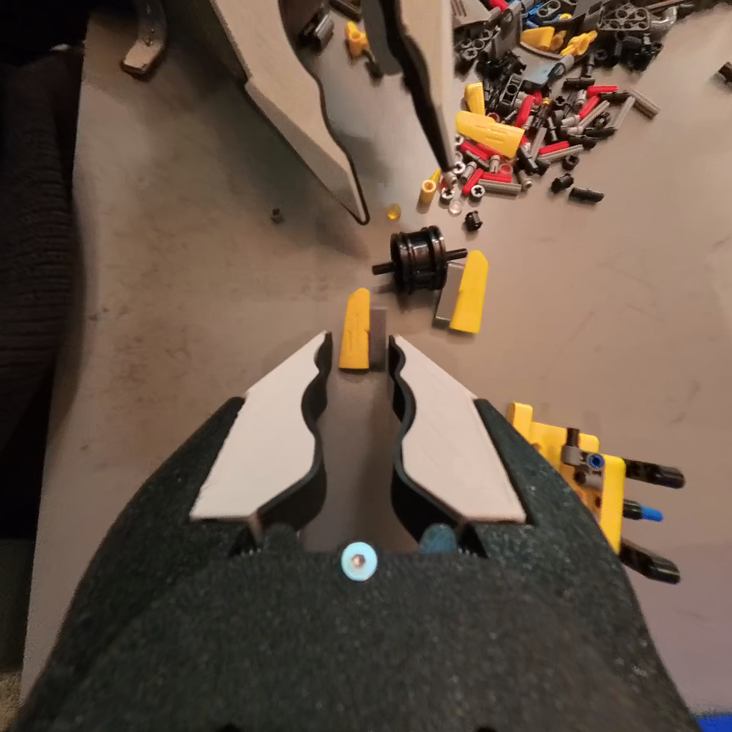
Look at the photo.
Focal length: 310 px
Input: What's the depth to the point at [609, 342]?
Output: 15.8 centimetres
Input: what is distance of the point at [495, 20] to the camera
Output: 18.4 centimetres
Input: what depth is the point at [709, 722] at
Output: 12.8 centimetres
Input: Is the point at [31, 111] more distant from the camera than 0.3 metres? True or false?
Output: false
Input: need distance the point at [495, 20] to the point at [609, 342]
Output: 20.2 centimetres
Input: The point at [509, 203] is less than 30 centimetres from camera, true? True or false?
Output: true
